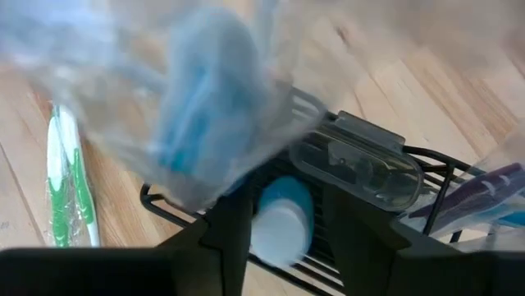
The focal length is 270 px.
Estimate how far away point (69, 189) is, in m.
0.21
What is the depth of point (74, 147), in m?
0.21
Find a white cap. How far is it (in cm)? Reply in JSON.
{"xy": [281, 230], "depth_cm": 8.6}
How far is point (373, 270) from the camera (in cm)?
6.6
